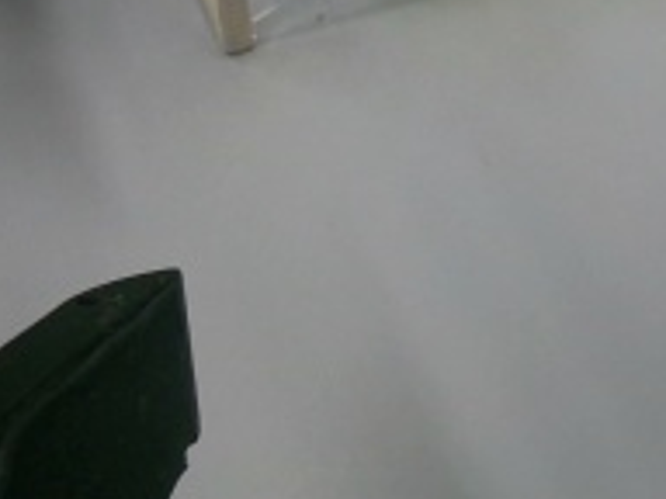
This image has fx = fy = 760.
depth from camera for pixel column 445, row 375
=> roughly 200 mm
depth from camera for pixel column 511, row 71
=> roughly 252 mm
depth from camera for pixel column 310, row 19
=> roughly 276 mm
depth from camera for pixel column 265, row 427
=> roughly 201 mm
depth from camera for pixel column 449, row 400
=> roughly 197 mm
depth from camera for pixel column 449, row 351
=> roughly 203 mm
